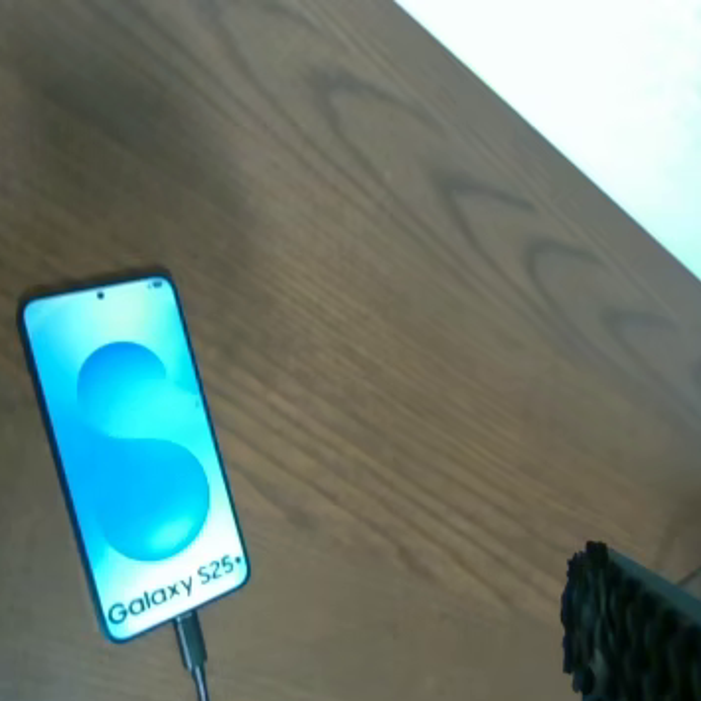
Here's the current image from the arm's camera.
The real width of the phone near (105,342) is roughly 7 cm.
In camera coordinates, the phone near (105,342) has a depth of 29 cm.
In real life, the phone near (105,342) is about 16 cm long.
